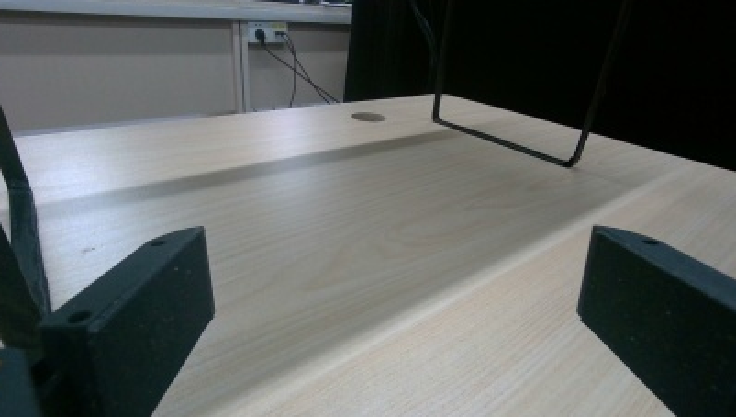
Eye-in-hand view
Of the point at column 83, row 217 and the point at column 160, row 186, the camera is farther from the point at column 160, row 186.
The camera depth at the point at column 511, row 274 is twenty-eight centimetres.
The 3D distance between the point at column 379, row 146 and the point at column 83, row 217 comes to thirty-three centimetres.
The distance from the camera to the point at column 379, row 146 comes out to fifty-one centimetres.
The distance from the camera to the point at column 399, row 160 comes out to forty-seven centimetres.
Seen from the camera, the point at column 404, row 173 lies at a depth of forty-four centimetres.
